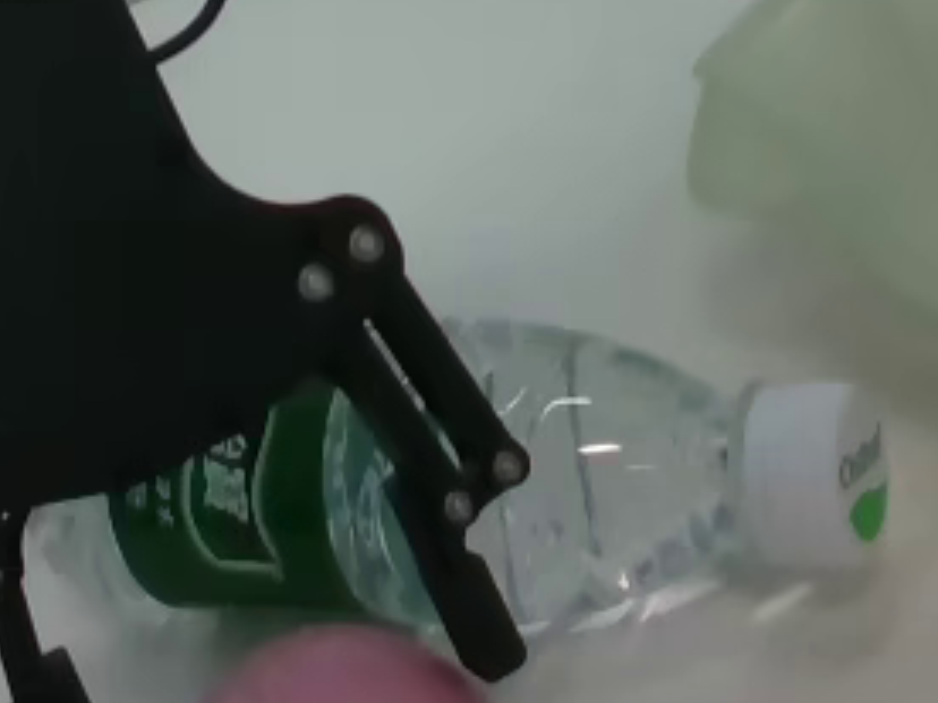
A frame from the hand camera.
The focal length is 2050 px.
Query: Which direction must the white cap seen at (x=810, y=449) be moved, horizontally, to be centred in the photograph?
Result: Left
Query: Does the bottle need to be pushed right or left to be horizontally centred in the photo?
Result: Left
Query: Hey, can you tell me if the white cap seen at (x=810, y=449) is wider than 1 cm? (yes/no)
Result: Yes
